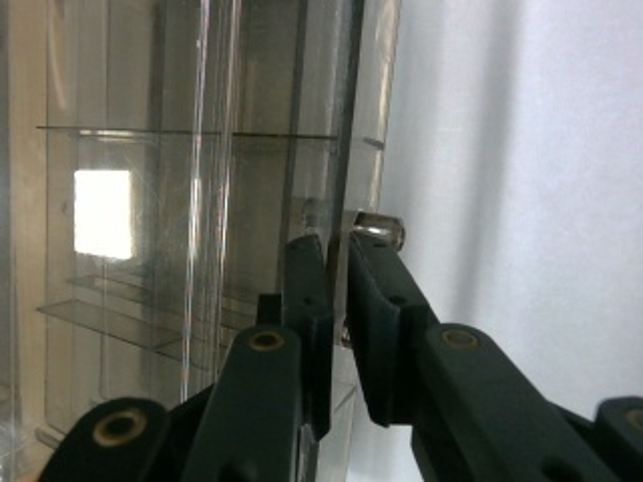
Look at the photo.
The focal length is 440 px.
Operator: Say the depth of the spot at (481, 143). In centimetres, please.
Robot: 19.4 cm.
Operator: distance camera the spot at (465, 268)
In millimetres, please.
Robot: 201 mm.
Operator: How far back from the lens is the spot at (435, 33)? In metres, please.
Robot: 0.198 m.
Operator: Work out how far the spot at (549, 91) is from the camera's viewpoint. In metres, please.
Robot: 0.181 m.
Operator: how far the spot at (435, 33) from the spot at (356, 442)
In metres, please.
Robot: 0.203 m.
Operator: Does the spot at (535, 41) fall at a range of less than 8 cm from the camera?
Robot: No.
